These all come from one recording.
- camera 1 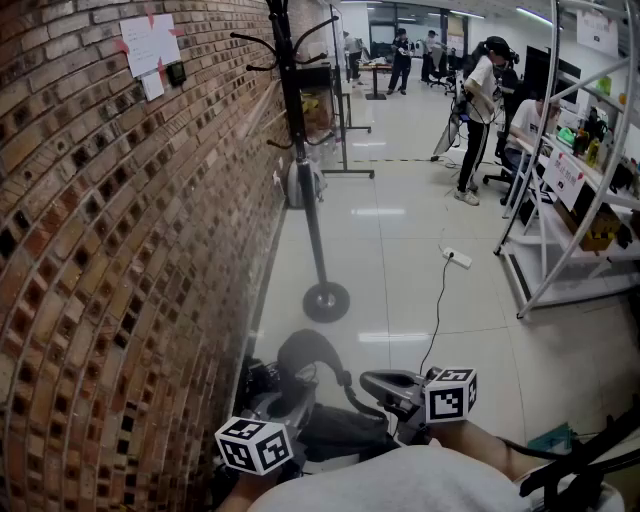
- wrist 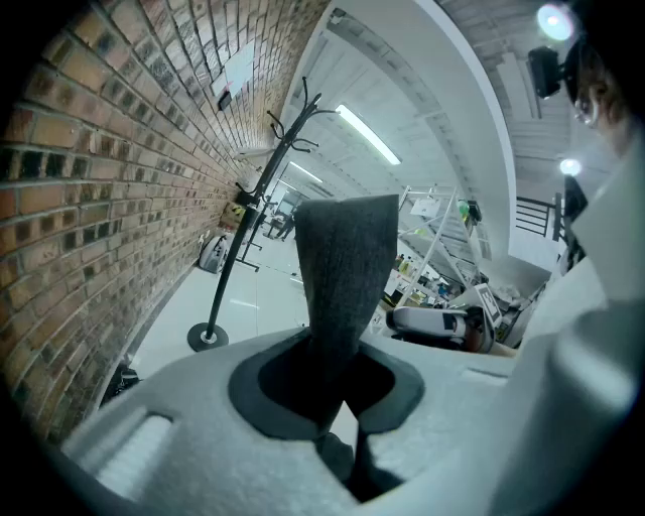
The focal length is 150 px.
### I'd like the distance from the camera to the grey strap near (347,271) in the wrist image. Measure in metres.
0.08

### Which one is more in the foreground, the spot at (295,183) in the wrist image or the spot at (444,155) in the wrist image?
spot at (444,155) in the wrist image

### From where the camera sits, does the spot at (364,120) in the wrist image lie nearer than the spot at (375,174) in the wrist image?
yep

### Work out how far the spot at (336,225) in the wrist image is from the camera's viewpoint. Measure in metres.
0.08

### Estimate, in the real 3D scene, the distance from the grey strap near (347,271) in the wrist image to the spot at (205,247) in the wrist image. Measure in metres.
2.03

